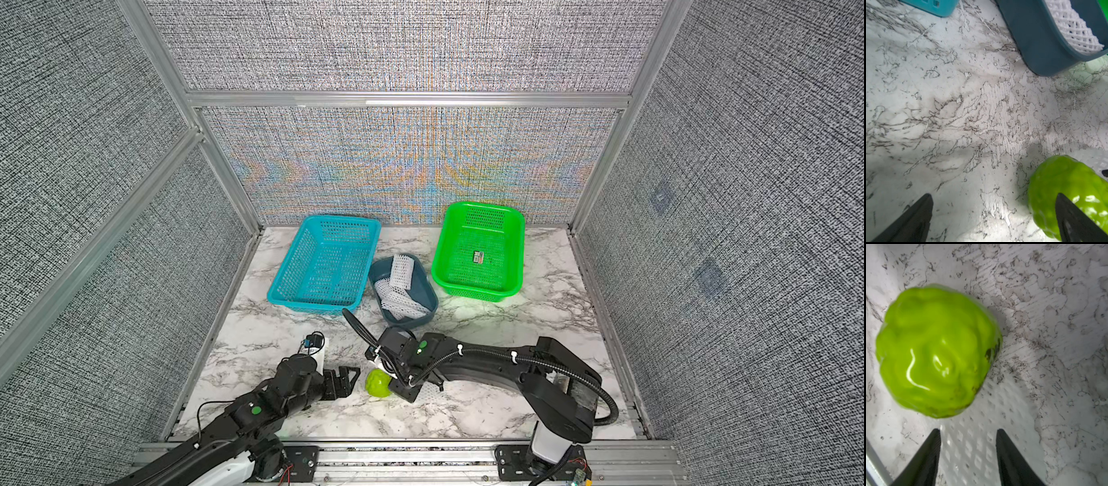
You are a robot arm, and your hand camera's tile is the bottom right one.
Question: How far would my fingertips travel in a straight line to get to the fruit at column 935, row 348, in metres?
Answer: 0.066 m

